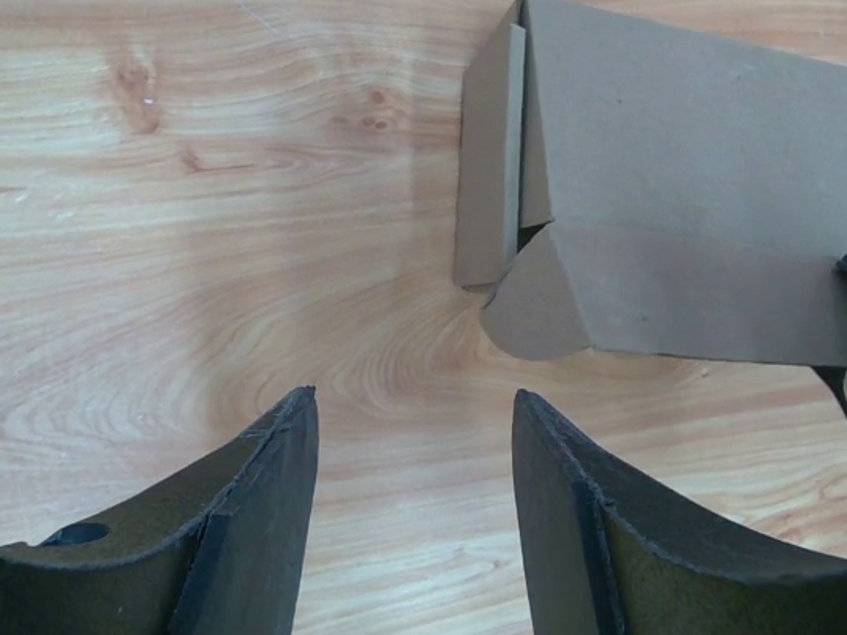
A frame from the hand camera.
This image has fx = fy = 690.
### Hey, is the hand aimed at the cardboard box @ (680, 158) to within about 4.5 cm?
no

